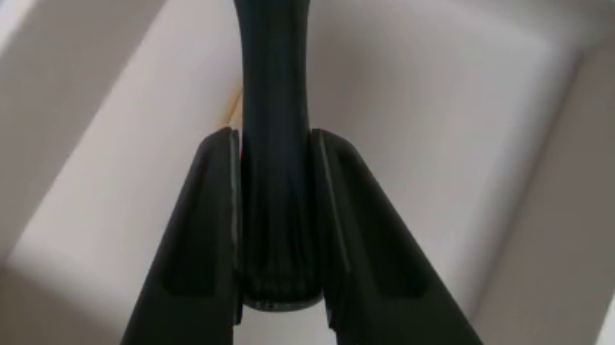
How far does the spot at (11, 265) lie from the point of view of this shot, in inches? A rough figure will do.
Estimated at 14 in.
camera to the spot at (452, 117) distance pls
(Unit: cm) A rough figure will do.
Roughly 42 cm from the viewpoint.
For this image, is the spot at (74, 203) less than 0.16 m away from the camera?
no
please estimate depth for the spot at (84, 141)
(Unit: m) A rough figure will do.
It's about 0.38 m away.
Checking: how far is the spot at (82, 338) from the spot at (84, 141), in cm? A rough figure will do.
Estimated: 15 cm.
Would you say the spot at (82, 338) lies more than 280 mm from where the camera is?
yes
